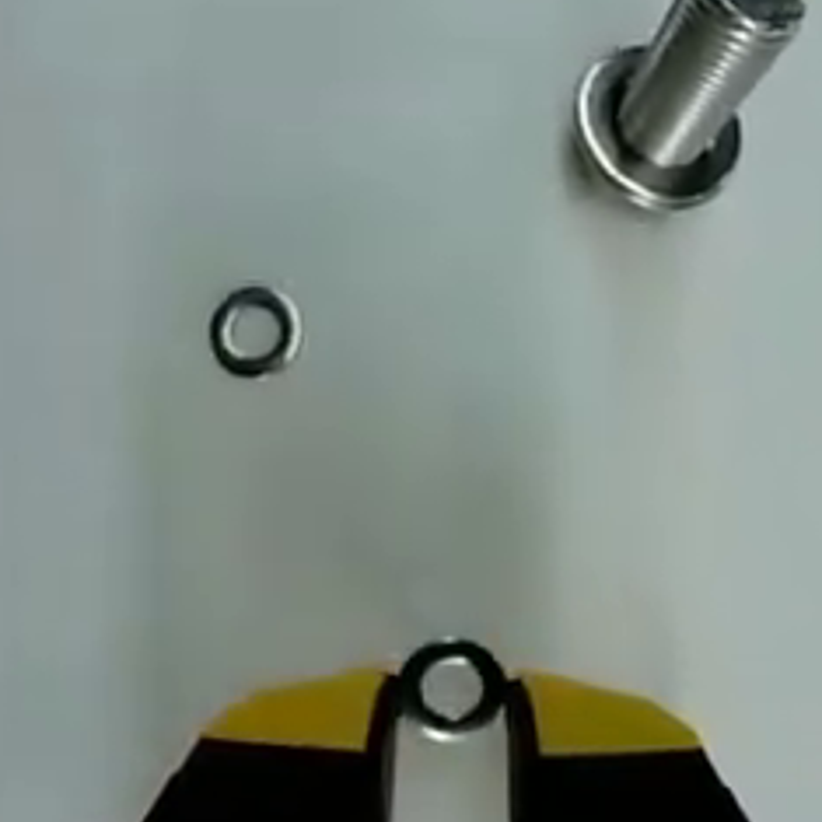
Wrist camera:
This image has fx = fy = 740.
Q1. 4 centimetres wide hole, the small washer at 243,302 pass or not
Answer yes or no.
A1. yes

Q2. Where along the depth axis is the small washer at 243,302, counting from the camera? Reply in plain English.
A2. The z-distance from the camera to the small washer at 243,302 is 0.153 metres.

